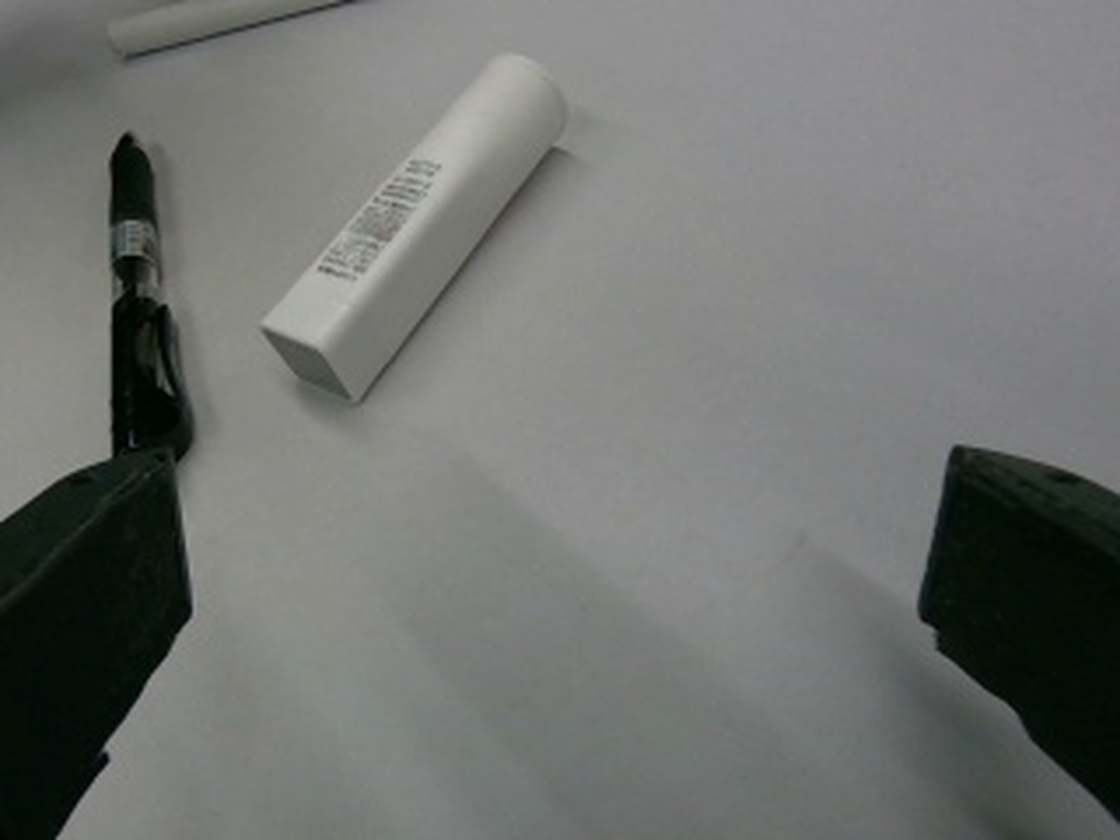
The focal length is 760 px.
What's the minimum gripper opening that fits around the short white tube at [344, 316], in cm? Looks like 2.3cm.
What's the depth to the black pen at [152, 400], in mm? I'd say 163mm.
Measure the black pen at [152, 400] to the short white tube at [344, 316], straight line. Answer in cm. About 4.9cm, straight-line.
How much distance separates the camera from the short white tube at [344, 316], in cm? About 14.8cm.
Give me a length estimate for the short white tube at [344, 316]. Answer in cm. My estimate is 8.9cm.
